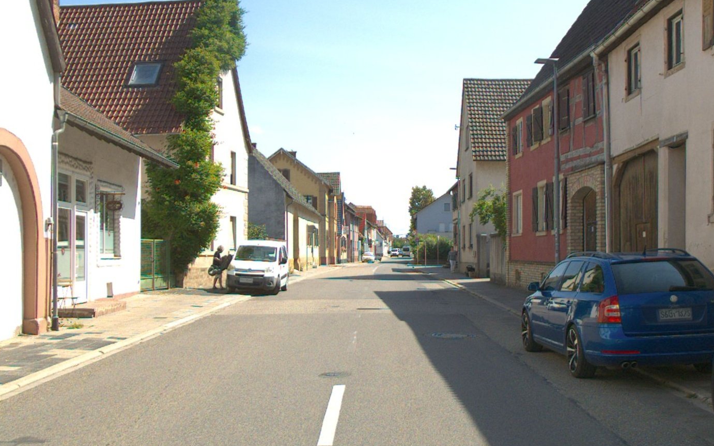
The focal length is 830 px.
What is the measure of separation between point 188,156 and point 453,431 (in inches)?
931

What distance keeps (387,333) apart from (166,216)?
634 inches

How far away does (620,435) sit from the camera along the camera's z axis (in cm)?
672

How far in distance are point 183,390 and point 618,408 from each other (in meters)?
4.44

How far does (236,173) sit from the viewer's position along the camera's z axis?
3627 centimetres

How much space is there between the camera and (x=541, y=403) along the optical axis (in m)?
8.12

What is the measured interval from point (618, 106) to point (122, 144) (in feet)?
39.1

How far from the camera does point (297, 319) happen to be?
1749 centimetres

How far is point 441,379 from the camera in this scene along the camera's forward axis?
9.53 metres

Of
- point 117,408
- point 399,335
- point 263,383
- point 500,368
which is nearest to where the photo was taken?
point 117,408

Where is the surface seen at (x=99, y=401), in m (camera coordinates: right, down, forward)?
(-2.61, 1.73, 8.44)

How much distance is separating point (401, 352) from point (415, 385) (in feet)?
9.28

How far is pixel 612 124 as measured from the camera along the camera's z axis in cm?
2006

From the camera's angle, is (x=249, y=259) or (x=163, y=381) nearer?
(x=163, y=381)

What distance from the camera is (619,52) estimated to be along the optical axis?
19.4 metres

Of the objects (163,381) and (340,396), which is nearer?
(340,396)

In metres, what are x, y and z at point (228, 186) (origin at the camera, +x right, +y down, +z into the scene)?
(-4.67, -1.27, 30.26)

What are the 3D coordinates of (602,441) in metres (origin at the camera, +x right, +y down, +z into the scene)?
(1.93, 1.64, 6.49)

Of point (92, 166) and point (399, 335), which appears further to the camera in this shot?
point (92, 166)

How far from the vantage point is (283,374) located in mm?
10092

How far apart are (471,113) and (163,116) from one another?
2109 centimetres

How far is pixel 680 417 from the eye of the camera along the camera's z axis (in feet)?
24.3

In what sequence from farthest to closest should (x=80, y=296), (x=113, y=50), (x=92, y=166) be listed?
(x=113, y=50) > (x=92, y=166) > (x=80, y=296)
